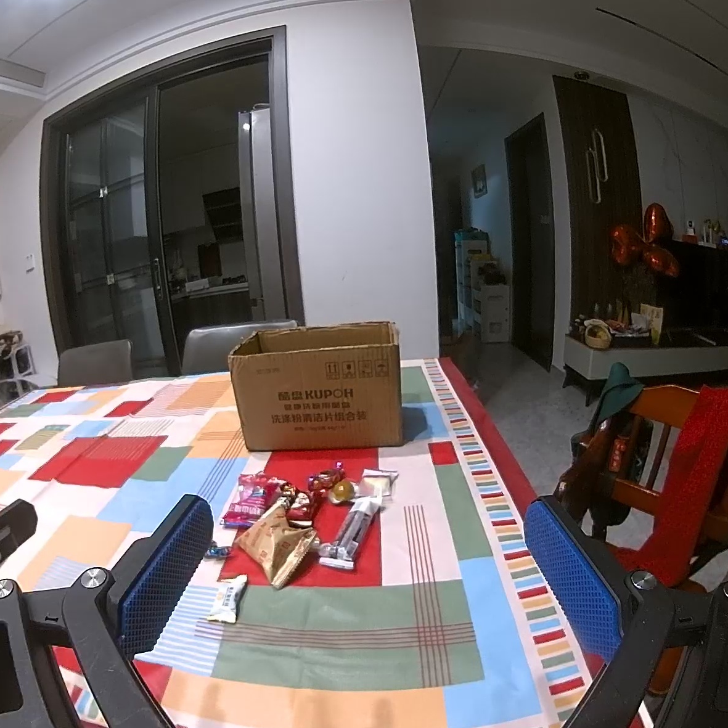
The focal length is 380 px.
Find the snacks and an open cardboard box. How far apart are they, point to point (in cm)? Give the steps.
Snacks: pixel (302, 518), depth ≈ 38.6 cm
Open cardboard box: pixel (317, 391), depth ≈ 51.0 cm
Offset across the image ≈ 13.3 cm
Depth offset = 51.0 - 38.6 = 12.4 cm
Distance = √(offset across the image² + depth offset²) = √(13.3² + 12.4²) = 18.2 cm
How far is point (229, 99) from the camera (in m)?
2.406
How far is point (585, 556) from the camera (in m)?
0.074
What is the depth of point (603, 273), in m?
2.268
